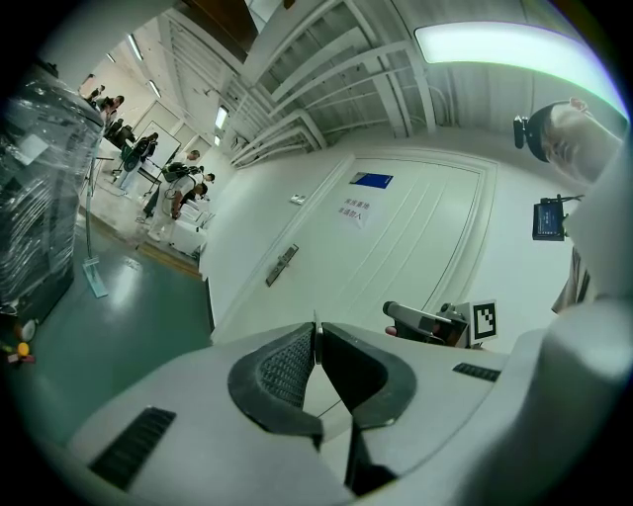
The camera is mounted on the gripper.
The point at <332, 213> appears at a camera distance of 38.2in.
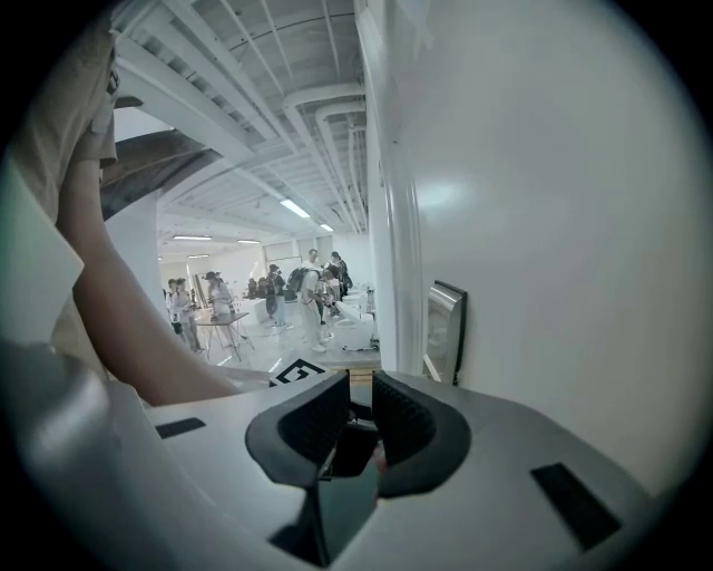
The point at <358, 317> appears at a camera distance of 112.1in.
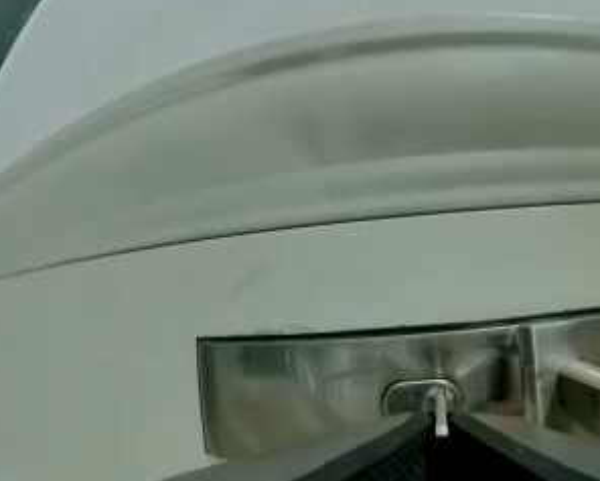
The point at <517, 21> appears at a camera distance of 4.9in.
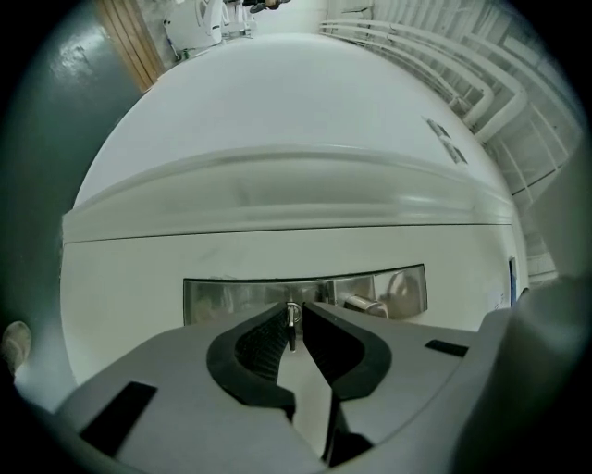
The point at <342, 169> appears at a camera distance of 6.7in.
